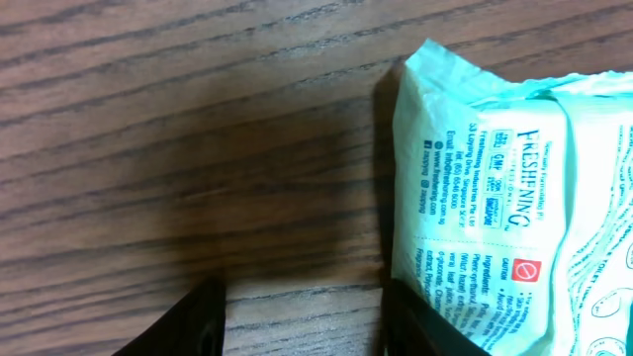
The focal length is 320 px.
The separation between the fingertips and the teal packet near 512,240 measures 55 mm.
